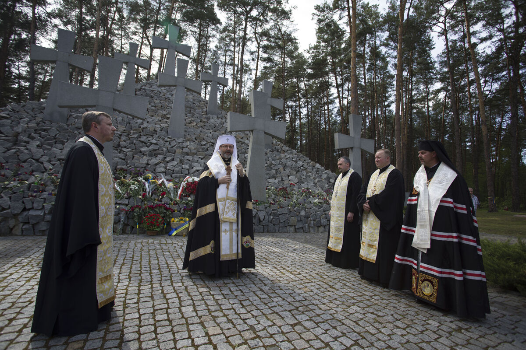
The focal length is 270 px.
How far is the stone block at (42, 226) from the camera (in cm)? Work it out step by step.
Endpoints: (33, 226), (49, 226)
Real size: about 38.9 cm
Size in pixels = 49 - 33 = 16 px
Distance = focal length * real size / size in pixels = 270 * 38.9 / 16 = 656.4 cm
